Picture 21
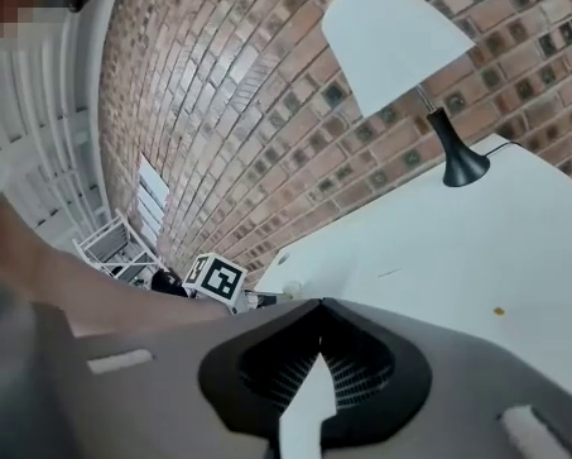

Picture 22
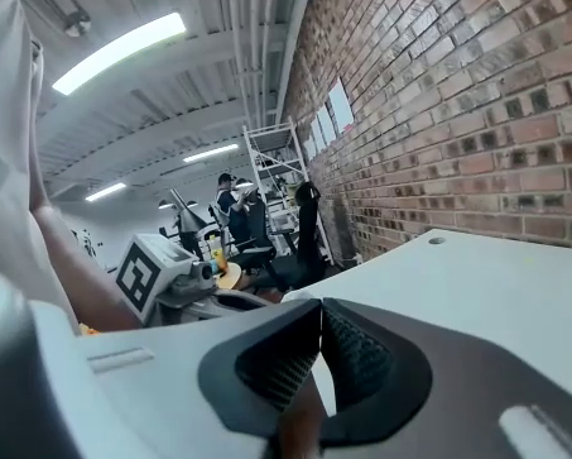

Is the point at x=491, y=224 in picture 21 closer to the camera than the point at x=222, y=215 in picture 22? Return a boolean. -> true
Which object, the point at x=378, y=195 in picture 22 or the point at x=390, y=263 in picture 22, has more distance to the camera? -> the point at x=378, y=195 in picture 22
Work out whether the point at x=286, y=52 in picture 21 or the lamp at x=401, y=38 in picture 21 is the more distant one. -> the point at x=286, y=52 in picture 21
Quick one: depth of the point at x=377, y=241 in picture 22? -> approximately 1144 millimetres
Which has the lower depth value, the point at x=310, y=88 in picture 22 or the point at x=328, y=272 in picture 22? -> the point at x=310, y=88 in picture 22
